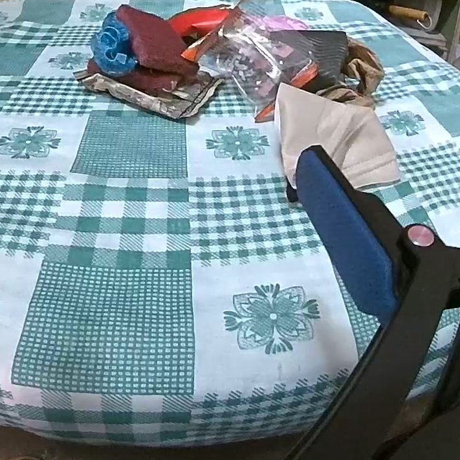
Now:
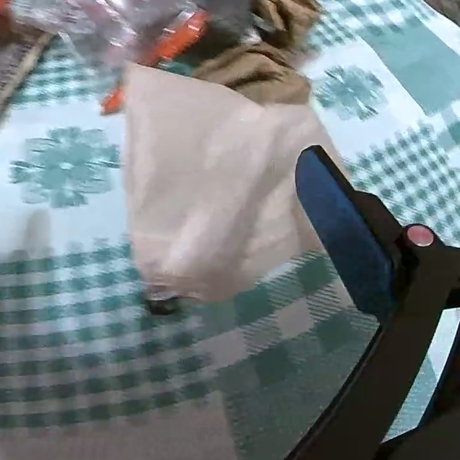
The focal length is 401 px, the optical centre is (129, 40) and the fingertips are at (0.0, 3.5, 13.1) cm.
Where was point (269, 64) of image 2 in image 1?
[351, 92]
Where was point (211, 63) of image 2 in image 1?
[320, 91]
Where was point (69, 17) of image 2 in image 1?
[238, 68]
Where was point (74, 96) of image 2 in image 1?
[238, 112]
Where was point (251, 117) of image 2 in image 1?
[341, 109]
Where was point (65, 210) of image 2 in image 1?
[239, 161]
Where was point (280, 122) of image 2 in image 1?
[355, 113]
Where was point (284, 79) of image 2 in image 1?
[359, 99]
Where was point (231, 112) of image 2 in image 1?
[332, 108]
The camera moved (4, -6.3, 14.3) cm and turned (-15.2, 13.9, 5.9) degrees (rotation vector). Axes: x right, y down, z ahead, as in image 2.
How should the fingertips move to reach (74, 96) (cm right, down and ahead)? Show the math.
In image 1: (238, 112)
Lens distortion: small
With the camera's turn undone = (238, 112) rotated by (15.2, -13.9, -5.9) degrees = (138, -2)
Parallax in y = -2 - 96 = -98 px
Pixels from centre = -2 - 40 = -42 px
Depth = (focal length * move down - pixels from centre * move ahead) / parallax = (401 * (-6.3) - (-42) * 14.3) / (-98) = (-2526.3 - (-600.6)) / (-98) = -1925.7 / (-98) = 19.7 cm
Right of the camera = (x - centre x) * depth / focal length = (74 - 129) * 19.7 / 401 = -2.7 cm
Down from the camera = (y - centre y) * depth / focal length = (96 - 40) * 19.7 / 401 = 2.8 cm
From the fingertips = (right, down, depth) - fingertips = (-2.7, 2.8, 19.7) - (0.0, 3.5, 13.1) = (-2.7, -0.7, 6.6) cm
Between the fingers? no
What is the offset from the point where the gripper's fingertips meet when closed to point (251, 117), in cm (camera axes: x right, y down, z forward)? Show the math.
In image 1: (341, 109)
Lens distortion: large, but it mostly cancels out here
With the camera's turn undone = (341, 109) rotated by (15.2, -13.9, -5.9) degrees = (228, -15)
Parallax in y = -15 - 117 = -132 px
Pixels from centre = -15 - 40 = -55 px
Depth = (focal length * move down - pixels from centre * move ahead) / parallax = (401 * (-6.3) - (-55) * 14.3) / (-132) = (-2526.3 - (-786.5)) / (-132) = -1739.8 / (-132) = 13.2 cm
Right of the camera ~ 4.2 cm
Down from the camera ~ 2.7 cm
From the fingertips = (right, down, depth) - fingertips = (4.2, 2.7, 13.2) - (0.0, 3.5, 13.1) = (4.2, -0.8, 0.1) cm
Between the fingers? maybe
